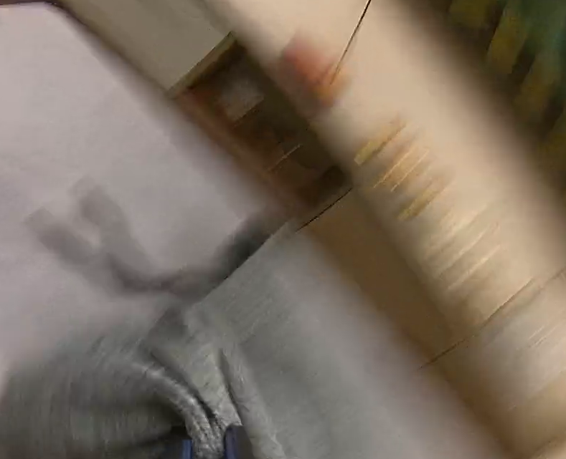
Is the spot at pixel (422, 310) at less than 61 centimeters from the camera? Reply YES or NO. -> NO
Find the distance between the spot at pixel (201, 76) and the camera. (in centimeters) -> 139.0 centimeters
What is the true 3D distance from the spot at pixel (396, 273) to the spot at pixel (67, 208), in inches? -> 50.0 inches
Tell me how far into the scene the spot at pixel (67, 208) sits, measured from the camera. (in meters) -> 0.252 meters
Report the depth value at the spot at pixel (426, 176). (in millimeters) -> 1721 millimeters
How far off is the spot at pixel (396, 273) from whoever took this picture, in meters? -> 1.444 meters
